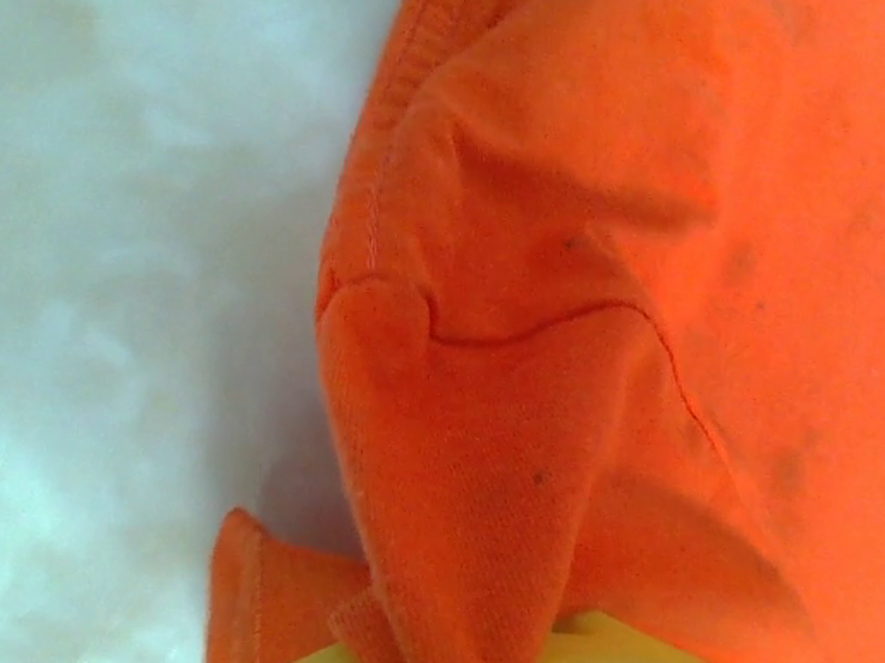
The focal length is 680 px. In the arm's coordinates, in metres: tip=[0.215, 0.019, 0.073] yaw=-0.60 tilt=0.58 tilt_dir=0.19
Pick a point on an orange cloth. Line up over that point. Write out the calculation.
Orange cloth: at (689, 296)
Spot straight below the gripper: (385, 519)
Error right in the picture: about 0.080 m
Error up in the picture: about 0.052 m
Picture right, in the arm's axes = (cos(yaw), sin(yaw)) = (cos(-0.60), sin(-0.60)) = (0.825, -0.565)
Picture up, in the arm's axes = (-sin(yaw), cos(yaw)) = (0.565, 0.825)
Move = error right * picture right + error up * picture up = 0.080 * (0.825, -0.565) + 0.052 * (0.565, 0.825) = (0.095, -0.002) m
Goal = tip + move = (0.215, 0.019) + (0.095, -0.002) = (0.310, 0.017) m
Length of the move = sqrt(0.095^2 + (-0.002)^2) = 0.095 m
Already lined up (within 0.02 m)? 0.095 >= 0.02, so no
